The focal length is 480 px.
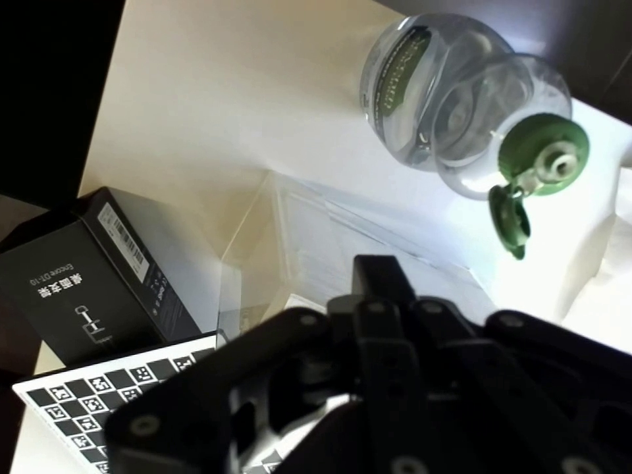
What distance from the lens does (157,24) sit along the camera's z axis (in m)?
0.34

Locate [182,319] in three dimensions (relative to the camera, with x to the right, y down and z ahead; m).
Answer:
(-0.120, 0.074, 0.427)

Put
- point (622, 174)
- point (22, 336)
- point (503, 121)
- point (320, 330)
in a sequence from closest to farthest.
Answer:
point (320, 330) < point (503, 121) < point (622, 174) < point (22, 336)

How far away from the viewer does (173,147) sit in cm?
38.0

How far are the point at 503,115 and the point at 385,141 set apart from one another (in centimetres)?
12.7

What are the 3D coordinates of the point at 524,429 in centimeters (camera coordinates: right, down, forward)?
(3.3, 3.1, 7.9)

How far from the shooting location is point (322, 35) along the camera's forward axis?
358 millimetres

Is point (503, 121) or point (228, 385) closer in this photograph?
point (228, 385)

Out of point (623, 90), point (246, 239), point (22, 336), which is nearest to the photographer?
point (246, 239)

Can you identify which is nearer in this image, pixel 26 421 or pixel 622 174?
pixel 622 174

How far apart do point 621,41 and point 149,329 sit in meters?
0.58

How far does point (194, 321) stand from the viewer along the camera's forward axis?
1.482 feet

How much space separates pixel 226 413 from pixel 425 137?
0.19 metres

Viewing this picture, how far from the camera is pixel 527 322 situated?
0.399 feet

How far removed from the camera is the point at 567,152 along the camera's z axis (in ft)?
0.59

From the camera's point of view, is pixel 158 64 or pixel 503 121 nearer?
pixel 503 121

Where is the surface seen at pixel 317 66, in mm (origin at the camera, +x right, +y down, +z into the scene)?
(1, -129, 367)

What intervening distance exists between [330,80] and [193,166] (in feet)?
0.42

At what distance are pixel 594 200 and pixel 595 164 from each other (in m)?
0.04

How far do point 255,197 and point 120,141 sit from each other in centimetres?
11.6

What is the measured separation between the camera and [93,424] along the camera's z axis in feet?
1.33

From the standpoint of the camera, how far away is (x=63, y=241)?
334 millimetres

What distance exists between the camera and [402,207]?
0.43 meters
